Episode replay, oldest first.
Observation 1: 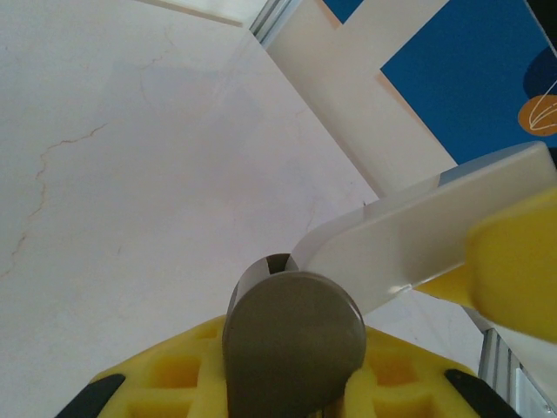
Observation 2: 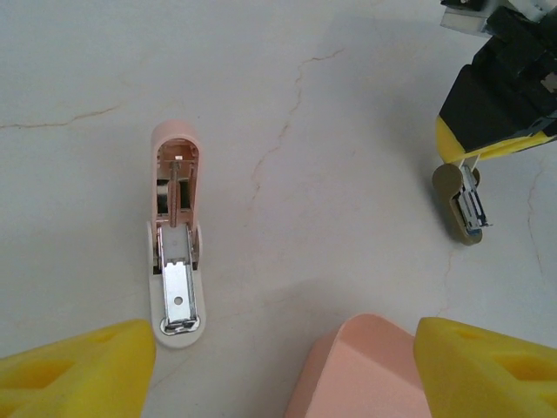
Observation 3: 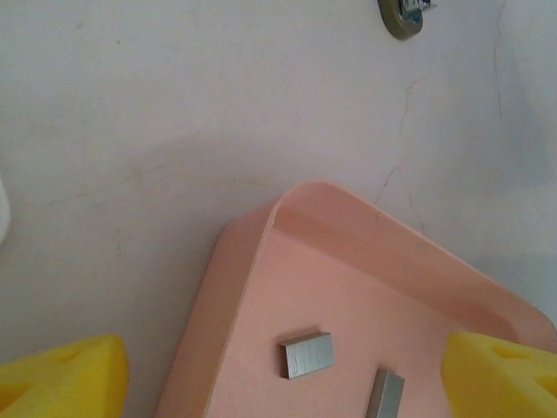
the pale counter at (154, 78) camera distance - 0.143 m.
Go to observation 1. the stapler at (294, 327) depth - 0.061 m.
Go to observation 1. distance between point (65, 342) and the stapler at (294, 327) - 0.207 m.
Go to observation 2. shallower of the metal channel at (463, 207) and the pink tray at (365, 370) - The pink tray.
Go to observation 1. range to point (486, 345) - 0.559 m.
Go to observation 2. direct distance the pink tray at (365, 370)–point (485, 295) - 0.131 m.
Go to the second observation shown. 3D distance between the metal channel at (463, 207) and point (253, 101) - 0.184 m.
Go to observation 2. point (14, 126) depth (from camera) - 0.197 m.
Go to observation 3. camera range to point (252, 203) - 0.160 m.
